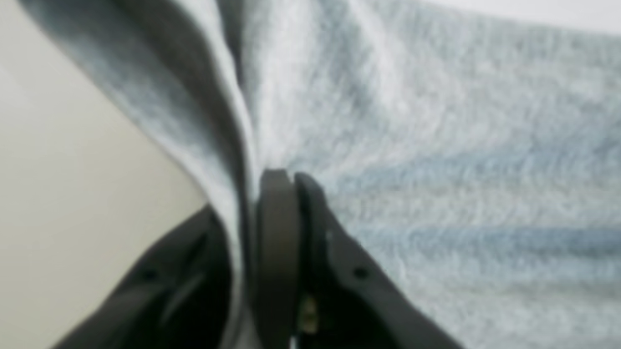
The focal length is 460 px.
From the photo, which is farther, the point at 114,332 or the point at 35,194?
the point at 35,194

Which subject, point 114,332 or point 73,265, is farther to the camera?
point 73,265

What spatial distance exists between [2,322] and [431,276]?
0.419ft

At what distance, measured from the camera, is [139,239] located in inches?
5.07

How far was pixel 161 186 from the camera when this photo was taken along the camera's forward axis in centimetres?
13.2

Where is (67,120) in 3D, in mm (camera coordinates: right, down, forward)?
(-71, -16, 129)

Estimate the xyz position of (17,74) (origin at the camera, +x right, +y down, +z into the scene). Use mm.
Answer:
(-85, -29, 127)

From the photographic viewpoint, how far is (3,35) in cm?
12.8

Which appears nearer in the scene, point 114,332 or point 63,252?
point 114,332

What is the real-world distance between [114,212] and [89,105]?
32 mm

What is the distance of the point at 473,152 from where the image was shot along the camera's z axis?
0.149m

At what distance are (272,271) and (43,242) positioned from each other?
0.076m

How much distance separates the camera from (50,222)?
0.124 meters

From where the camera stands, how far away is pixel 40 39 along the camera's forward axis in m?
0.130

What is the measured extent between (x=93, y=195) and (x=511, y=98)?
0.433 feet

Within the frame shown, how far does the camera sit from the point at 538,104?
15.5 cm

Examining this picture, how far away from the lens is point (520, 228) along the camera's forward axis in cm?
15.1

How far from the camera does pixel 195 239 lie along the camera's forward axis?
3.70 inches

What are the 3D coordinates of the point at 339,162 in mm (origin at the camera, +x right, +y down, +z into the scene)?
(8, -3, 136)

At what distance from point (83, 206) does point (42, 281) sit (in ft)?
0.081
